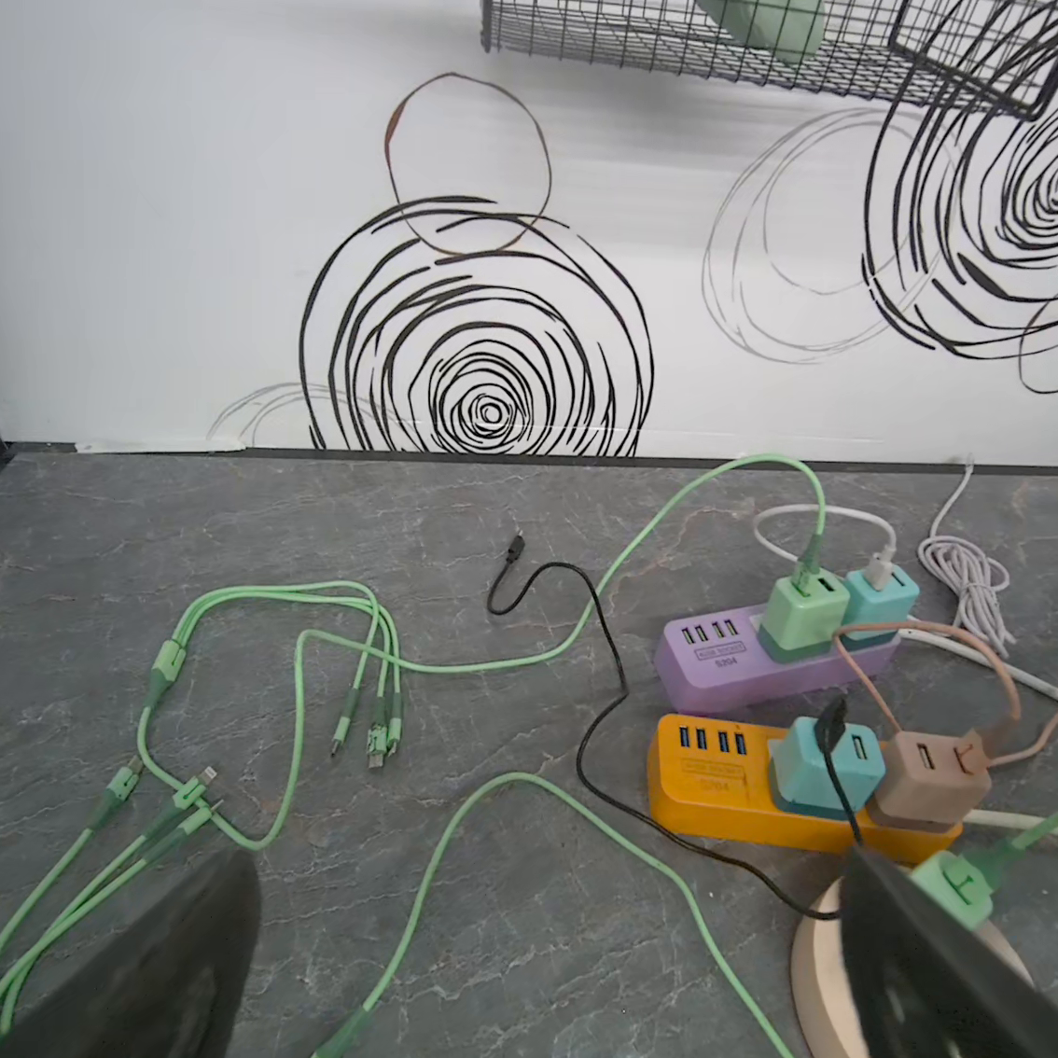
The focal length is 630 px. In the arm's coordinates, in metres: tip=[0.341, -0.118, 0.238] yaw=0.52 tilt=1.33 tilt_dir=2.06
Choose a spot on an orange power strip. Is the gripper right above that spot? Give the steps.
Orange power strip: at (713, 772)
Going straight down, the gripper lands: below the image
Offset right in the image ≈ 0.115 m
Offset up in the image ≈ 0.131 m
Image right, in the arm's axes = (cos(yaw), sin(yaw)) = (cos(0.52), sin(0.52)) = (0.868, 0.497)
Image up, in the arm's axes = (-sin(yaw), cos(yaw)) = (-0.497, 0.868)
Move = offset right × image right + offset up × image up = 0.115 × (0.868, 0.497) + 0.131 × (-0.497, 0.868) = (0.035, 0.171) m
New position = tip + move = (0.341, -0.118) + (0.035, 0.171) = (0.376, 0.053) m
Distance to move = √(0.035² + 0.171²) = 0.175 m
Lined up (within 0.02 m)? 0.175 ≥ 0.02, so no
